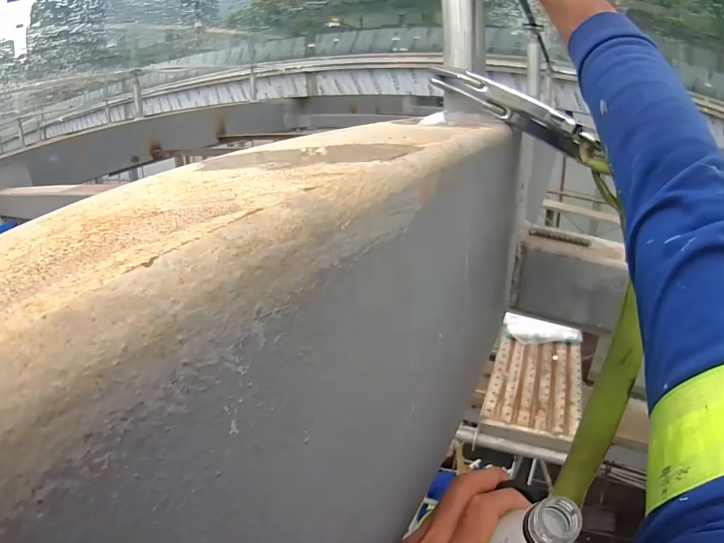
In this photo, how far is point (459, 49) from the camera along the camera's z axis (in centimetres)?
39.9

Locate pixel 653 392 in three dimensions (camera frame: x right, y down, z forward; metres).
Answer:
(0.148, 0.055, 0.174)

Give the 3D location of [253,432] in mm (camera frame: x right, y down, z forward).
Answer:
(-23, 34, 86)

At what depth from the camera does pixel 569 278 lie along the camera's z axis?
502 mm

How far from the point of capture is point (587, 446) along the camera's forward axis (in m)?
0.41

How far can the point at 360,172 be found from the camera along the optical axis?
0.12 meters

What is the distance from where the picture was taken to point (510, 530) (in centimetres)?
19.1

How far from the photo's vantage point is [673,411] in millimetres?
156

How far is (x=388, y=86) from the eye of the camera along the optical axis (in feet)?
9.28

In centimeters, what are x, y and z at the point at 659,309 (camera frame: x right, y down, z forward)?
(15.1, 1.4, 18.1)

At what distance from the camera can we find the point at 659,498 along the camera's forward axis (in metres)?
0.14

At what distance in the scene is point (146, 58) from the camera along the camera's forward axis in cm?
177.4
